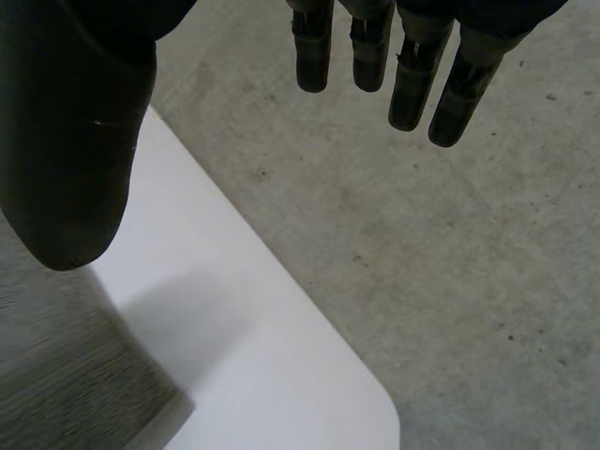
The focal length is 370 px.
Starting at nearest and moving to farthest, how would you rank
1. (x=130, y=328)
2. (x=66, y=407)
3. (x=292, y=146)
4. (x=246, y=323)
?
(x=66, y=407) → (x=130, y=328) → (x=246, y=323) → (x=292, y=146)

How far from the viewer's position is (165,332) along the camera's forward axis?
0.358 meters

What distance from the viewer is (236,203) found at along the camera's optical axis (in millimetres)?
627

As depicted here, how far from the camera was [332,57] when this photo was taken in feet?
1.773

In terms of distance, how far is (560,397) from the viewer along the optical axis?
541mm

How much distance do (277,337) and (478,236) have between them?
318mm

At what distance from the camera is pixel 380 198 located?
0.560 metres

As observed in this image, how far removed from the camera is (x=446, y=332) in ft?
1.872

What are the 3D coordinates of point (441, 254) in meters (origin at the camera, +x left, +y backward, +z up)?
(-0.215, -0.550, -0.049)

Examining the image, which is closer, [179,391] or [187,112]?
[179,391]

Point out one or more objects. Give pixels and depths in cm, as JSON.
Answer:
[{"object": "towel", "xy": [66, 376], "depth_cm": 27.7}]

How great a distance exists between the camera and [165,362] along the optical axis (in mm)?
340

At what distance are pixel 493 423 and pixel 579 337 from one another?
18.9 centimetres

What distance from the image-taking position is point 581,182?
479mm

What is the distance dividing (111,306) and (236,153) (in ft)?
1.116

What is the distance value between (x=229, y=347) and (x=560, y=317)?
18.24 inches

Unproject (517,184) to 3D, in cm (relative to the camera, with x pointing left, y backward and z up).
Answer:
(-30.2, -50.1, 5.2)

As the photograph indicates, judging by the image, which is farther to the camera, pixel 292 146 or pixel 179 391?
pixel 292 146
